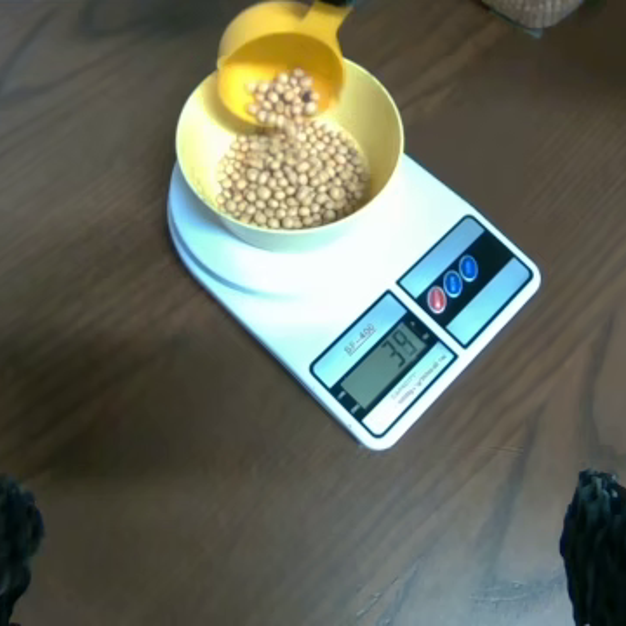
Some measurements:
Operator: Measure how far the yellow scoop seen at 279,35 is from the gripper's fingertips.
Robot: 9.3 in
Operator: Find: distance between gripper tips and the pale yellow-green bowl seen at 364,113.
Robot: 10.6 in
Operator: In gripper-forward terms, how far away is the white scale seen at 376,312 from the tips?
Robot: 8.6 in
